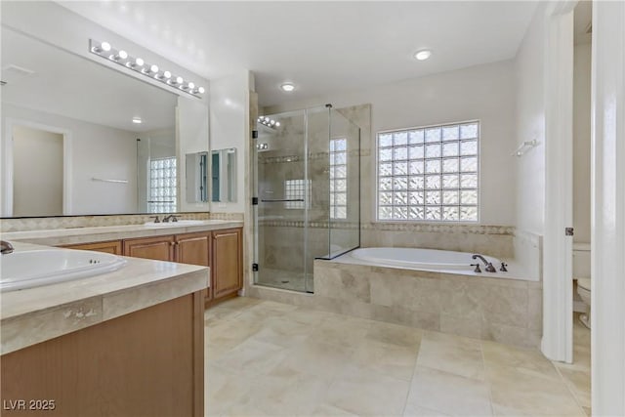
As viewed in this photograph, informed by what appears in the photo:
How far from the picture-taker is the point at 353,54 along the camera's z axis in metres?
2.82

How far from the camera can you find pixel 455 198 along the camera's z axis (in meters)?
3.26

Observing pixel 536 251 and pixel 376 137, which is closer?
pixel 536 251

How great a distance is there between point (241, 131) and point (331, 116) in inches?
40.5

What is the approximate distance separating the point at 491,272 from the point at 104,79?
11.8ft

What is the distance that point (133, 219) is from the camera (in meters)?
2.70

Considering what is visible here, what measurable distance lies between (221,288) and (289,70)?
2441mm

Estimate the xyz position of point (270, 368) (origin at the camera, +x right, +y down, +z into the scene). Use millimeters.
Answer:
(-258, 972, 1741)

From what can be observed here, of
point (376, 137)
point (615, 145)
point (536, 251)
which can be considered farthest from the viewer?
point (376, 137)

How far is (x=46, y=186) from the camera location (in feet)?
6.84

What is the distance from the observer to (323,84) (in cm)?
355

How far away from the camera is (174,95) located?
10.0ft

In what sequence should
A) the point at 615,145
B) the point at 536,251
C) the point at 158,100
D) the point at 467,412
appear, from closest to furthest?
the point at 615,145, the point at 467,412, the point at 536,251, the point at 158,100

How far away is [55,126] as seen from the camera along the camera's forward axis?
213 centimetres

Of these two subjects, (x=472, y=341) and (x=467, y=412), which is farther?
(x=472, y=341)

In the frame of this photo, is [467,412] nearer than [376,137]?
Yes

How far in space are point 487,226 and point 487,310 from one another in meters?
1.22

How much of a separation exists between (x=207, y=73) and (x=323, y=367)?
3176 millimetres

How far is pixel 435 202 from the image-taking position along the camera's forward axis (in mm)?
3354

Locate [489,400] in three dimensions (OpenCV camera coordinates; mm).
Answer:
(904, 981, 1463)

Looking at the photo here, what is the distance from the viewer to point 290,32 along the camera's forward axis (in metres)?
2.47

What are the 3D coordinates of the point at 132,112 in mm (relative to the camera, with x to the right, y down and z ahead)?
(-1691, -898, 2693)

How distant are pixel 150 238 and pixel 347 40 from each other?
2377mm
